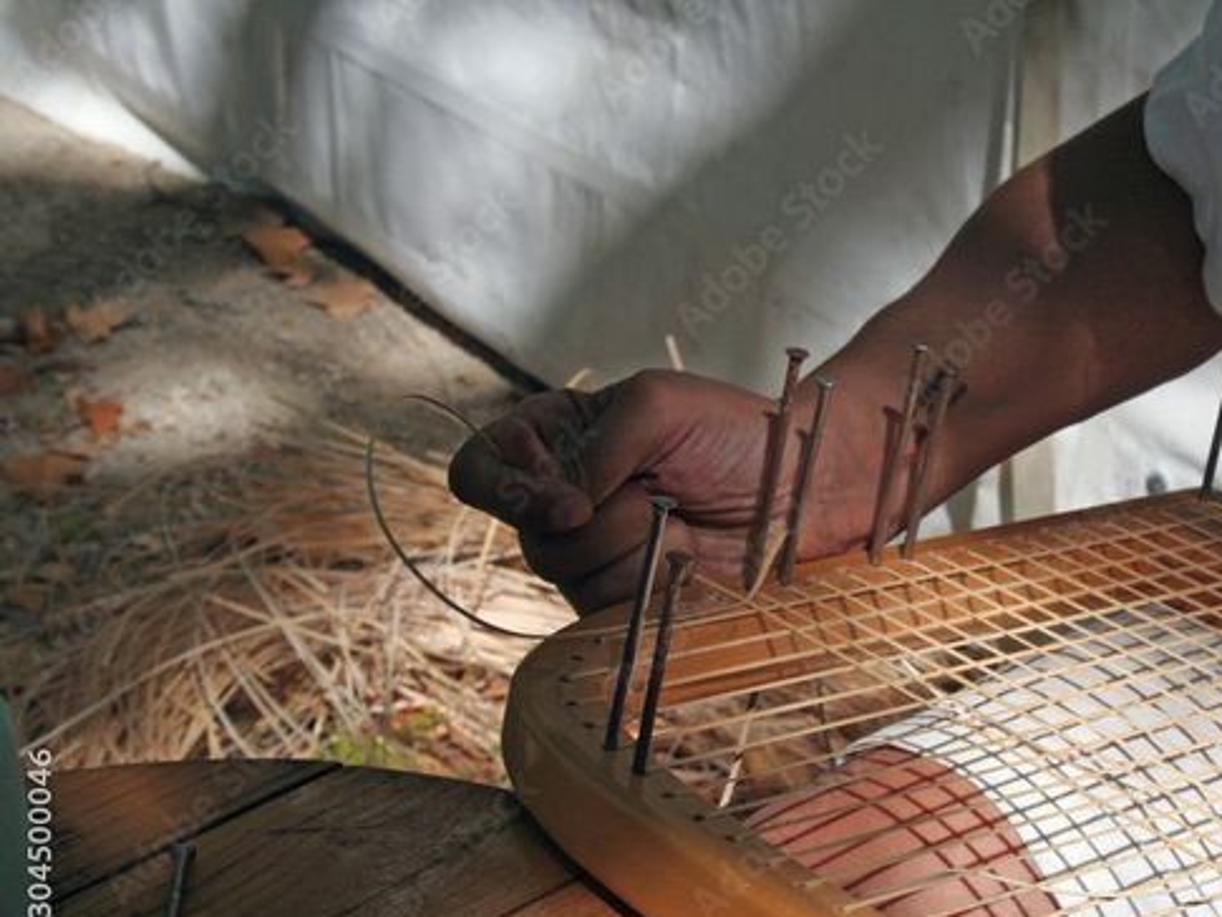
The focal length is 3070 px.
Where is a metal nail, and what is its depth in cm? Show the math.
Pixel: (636, 620)
Edges: (608, 749), (663, 495)
Apparent size = √((663 - 608)² + (749 - 495)²) = 260 px
True size ≈ 6.5 cm
Depth = focal length · true size / apparent size = 3070 · 6.5 / 260 = 76.8 cm
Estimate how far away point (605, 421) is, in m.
0.872
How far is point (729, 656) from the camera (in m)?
0.816
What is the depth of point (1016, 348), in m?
0.967
